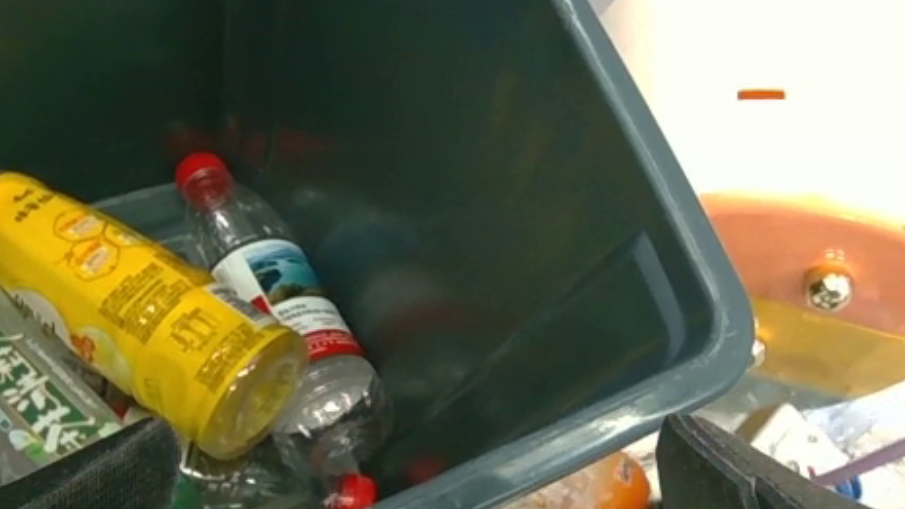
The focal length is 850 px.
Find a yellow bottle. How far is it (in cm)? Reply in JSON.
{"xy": [203, 357], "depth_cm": 34.7}
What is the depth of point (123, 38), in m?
0.44
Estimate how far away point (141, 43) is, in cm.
44.5
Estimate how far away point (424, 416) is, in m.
0.41
